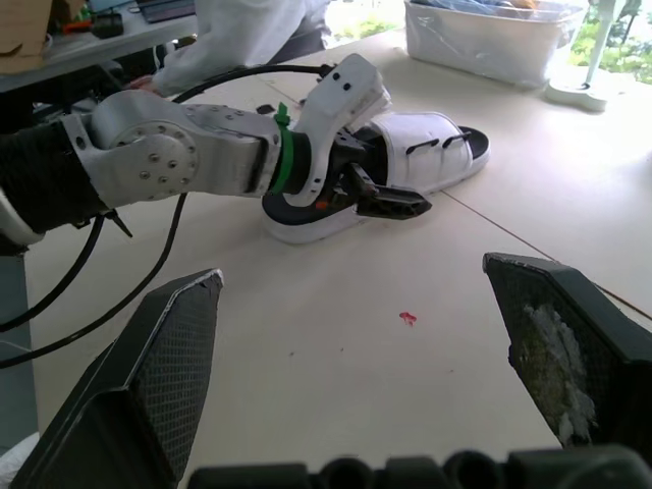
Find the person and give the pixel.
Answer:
(260,32)
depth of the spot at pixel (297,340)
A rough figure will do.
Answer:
11 inches
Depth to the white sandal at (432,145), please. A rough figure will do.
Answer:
15 inches
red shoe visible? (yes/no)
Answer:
no
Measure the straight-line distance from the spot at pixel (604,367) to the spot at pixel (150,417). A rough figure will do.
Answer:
3 inches
